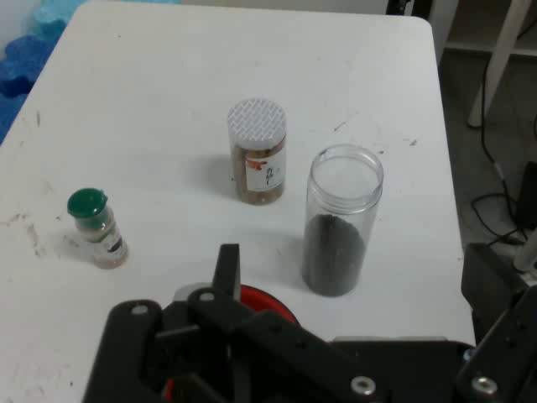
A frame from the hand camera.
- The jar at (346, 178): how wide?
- ~6.1 centimetres
